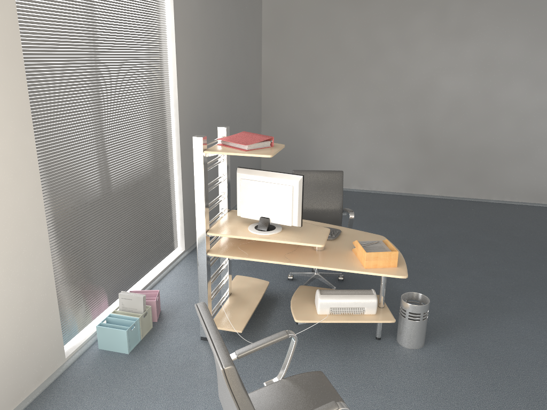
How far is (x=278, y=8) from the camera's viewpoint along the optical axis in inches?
281

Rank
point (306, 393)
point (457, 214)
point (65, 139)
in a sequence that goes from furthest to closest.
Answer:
1. point (457, 214)
2. point (65, 139)
3. point (306, 393)

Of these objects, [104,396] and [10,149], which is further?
[104,396]

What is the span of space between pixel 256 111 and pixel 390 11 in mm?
2422

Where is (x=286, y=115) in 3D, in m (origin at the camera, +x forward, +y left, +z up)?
(7.59, -0.21, 1.43)

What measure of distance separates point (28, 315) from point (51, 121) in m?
1.23

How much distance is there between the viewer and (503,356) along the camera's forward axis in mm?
3477

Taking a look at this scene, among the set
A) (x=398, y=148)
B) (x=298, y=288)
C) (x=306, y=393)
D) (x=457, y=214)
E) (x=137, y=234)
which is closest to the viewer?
(x=306, y=393)

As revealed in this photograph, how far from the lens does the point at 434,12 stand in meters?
6.65

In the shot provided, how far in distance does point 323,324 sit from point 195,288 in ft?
4.22

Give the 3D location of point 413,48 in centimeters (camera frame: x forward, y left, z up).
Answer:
(685, -203, 226)

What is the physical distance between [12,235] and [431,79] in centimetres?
601

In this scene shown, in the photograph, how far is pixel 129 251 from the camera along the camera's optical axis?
13.6 feet

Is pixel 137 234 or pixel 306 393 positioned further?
pixel 137 234

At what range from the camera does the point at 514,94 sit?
22.0 feet

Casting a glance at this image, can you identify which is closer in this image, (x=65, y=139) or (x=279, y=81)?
(x=65, y=139)

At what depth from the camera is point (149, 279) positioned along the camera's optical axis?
4477 mm

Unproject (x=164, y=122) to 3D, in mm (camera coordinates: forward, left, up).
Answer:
(4575, 1055, 797)

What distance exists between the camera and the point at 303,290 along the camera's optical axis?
3823 mm

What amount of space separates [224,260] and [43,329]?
1424mm

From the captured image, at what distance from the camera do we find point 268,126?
25.3ft

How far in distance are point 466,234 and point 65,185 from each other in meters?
4.66

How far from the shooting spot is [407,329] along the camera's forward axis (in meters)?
3.52
